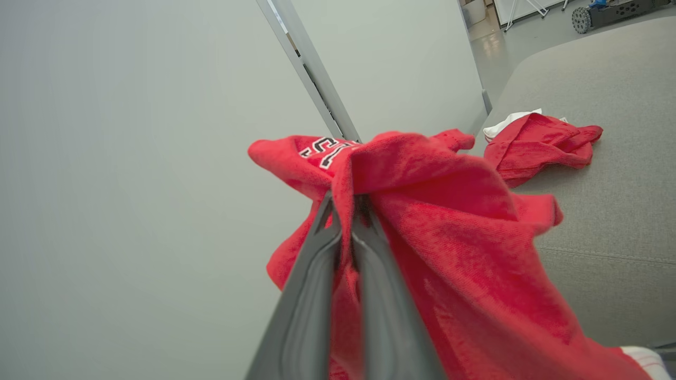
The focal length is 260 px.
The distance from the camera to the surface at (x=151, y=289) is 0.450 metres.
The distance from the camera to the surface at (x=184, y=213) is 0.481 metres.
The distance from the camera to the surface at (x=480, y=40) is 3.218 metres.
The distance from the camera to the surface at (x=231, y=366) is 0.544 metres.
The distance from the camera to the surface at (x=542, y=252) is 0.407 metres.
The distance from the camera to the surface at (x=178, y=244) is 0.475 metres.
